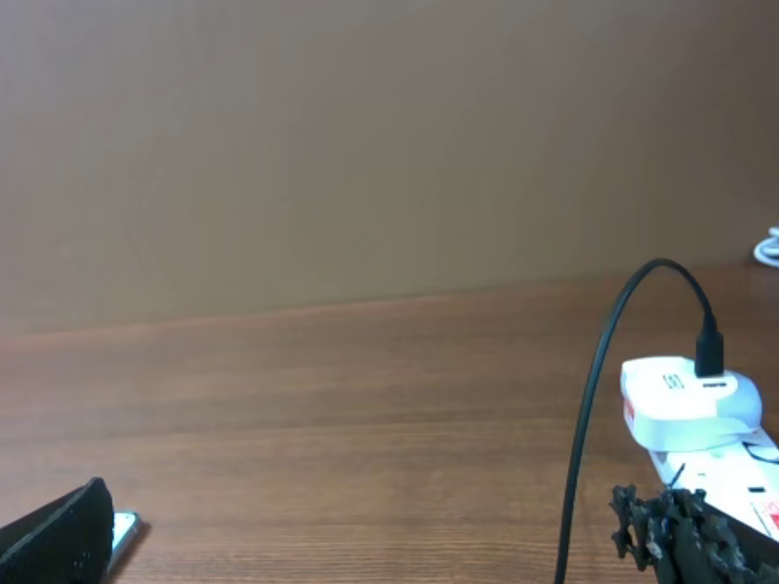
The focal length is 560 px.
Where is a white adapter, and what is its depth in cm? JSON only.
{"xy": [690, 413], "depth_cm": 30.7}
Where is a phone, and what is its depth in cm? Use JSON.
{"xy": [130, 524], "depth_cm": 35.6}
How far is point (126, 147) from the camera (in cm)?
59.3
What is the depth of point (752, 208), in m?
0.567
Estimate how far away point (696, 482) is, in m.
0.297
